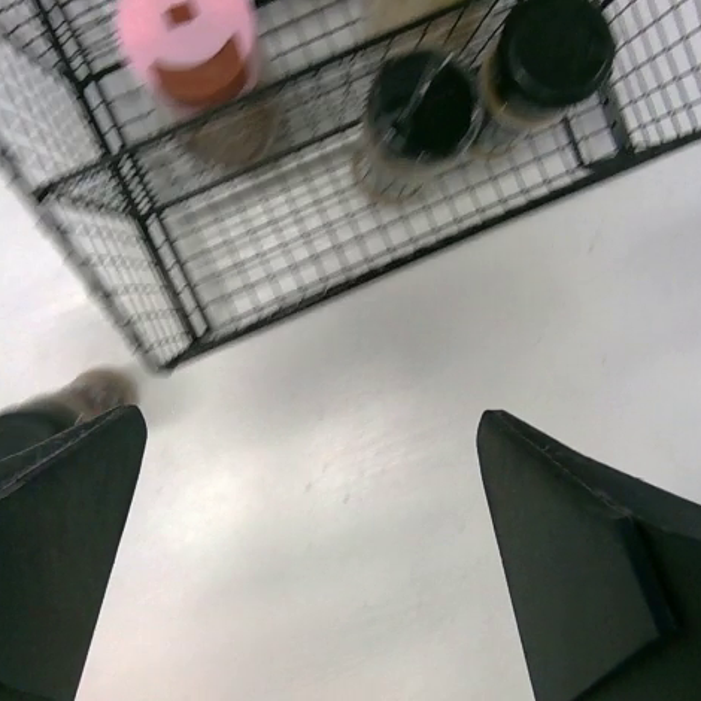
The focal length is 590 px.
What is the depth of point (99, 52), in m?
0.33
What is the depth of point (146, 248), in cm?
34.8
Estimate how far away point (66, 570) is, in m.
0.11
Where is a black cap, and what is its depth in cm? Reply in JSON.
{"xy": [555, 48], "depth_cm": 20.7}
